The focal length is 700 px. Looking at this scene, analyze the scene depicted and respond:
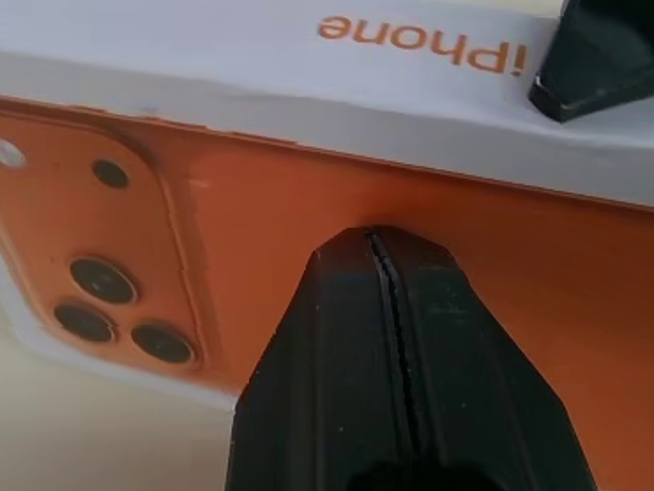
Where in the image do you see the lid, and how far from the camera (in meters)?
(269,80), 0.094 meters

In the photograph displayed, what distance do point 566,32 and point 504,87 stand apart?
11 mm

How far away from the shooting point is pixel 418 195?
0.321 ft

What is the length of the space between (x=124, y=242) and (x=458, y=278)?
7.0 centimetres

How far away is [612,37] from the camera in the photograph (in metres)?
0.088

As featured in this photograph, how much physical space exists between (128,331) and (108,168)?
0.048m

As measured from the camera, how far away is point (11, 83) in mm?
107

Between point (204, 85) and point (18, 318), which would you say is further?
point (18, 318)

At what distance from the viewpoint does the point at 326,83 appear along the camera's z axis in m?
0.093

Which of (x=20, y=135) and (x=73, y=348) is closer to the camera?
(x=20, y=135)

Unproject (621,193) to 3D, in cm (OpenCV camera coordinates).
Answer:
(3.6, -0.7, 8.7)

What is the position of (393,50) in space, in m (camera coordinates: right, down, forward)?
(0.009, -0.028, 0.097)

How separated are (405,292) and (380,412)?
0.019 meters

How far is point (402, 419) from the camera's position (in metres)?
0.062

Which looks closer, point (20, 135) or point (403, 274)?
point (403, 274)

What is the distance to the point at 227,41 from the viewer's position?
0.331 ft

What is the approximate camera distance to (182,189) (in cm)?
11.3

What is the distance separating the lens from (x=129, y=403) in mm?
162
